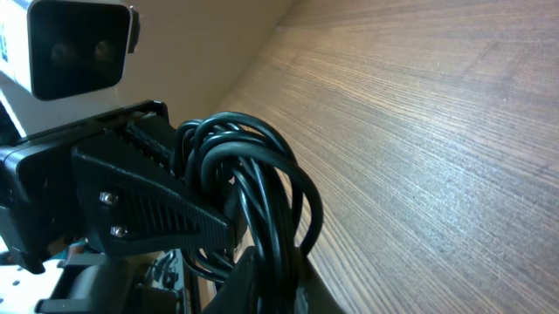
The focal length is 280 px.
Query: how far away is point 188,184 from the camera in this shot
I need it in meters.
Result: 0.125 m from the camera.
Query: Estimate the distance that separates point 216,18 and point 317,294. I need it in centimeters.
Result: The distance is about 79.4 cm.
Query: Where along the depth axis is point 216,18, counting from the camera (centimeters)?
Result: Estimated at 73.4 cm.
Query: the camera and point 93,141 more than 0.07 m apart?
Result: yes
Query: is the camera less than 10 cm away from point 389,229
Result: no
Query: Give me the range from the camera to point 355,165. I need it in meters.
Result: Close to 0.309 m.
